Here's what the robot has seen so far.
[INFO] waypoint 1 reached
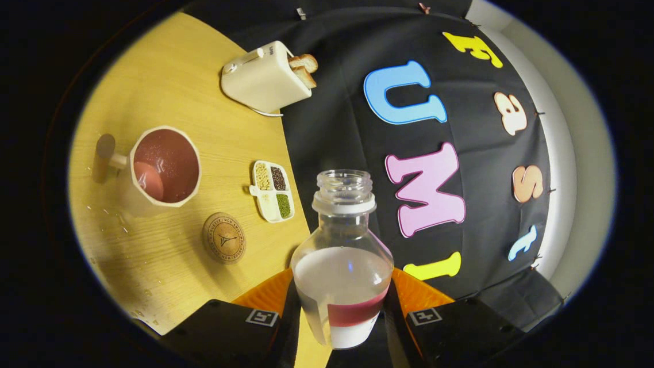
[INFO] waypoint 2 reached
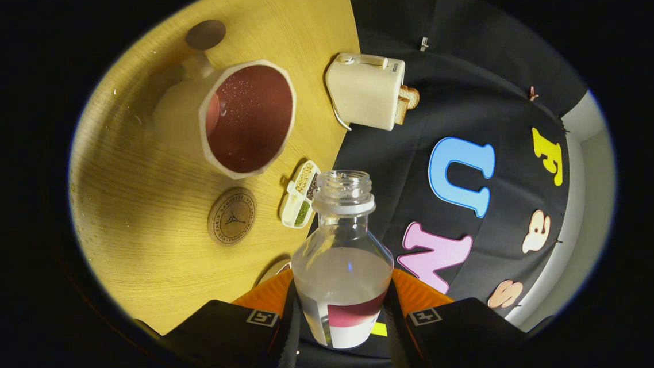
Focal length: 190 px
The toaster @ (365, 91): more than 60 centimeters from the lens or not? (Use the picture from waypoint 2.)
no
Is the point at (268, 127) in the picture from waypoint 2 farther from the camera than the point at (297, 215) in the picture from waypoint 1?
no
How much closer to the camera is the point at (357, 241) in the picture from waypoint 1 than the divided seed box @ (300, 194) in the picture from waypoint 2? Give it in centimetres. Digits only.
27.6
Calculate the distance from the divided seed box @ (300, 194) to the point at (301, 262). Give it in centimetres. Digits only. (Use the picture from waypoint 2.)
27.5
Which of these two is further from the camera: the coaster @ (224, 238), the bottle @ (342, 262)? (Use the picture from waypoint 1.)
coaster
